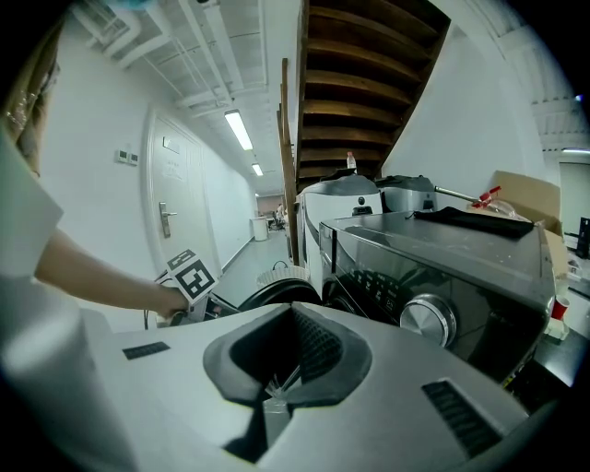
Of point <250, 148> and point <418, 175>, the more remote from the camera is point <250, 148>.
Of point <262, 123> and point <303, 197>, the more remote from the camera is point <262, 123>.
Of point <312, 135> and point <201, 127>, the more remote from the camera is point <201, 127>.
